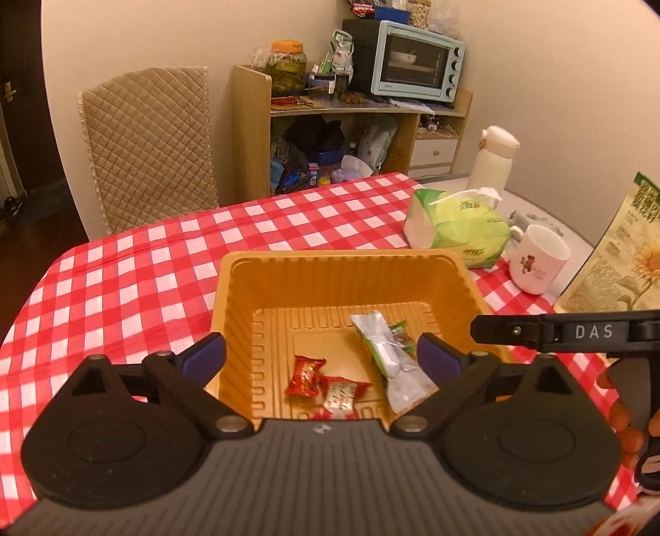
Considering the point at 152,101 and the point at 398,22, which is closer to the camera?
the point at 152,101

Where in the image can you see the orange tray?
(338, 259)

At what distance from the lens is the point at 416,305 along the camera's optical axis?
369 mm

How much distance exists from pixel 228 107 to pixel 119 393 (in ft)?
4.020

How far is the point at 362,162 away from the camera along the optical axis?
3.699 ft

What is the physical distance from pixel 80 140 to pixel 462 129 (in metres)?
1.572

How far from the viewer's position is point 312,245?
441mm

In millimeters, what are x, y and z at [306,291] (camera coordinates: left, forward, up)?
(17, 343, -35)

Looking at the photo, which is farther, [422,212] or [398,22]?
[398,22]

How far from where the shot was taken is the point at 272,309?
1.136 ft

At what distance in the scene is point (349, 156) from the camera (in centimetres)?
113.6

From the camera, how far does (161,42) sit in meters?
0.763

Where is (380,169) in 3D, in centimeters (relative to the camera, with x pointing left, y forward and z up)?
(-25.2, 127.7, 39.4)

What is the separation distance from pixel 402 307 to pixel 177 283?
28.5 cm

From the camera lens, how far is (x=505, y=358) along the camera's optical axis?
0.791ft

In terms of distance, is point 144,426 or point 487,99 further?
point 487,99

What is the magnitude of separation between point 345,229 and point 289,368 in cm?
25.3

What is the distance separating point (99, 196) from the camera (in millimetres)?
795
